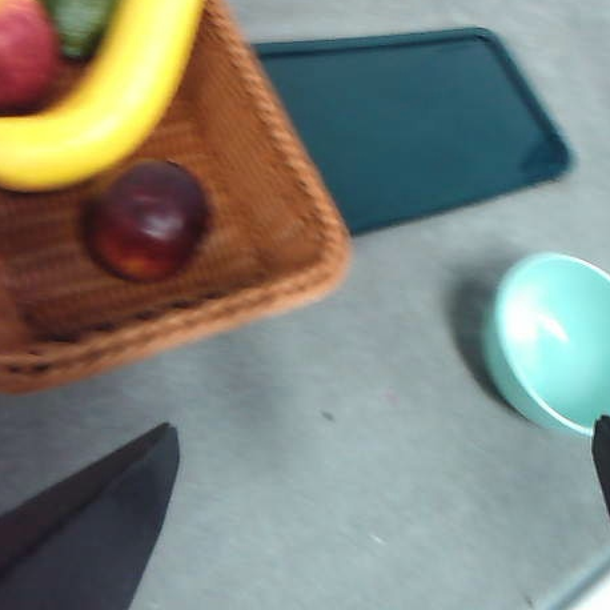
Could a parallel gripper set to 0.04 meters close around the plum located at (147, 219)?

No

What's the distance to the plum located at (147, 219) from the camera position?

29.4 centimeters, roughly.

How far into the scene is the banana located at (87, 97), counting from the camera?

The depth is 32.6 centimeters.

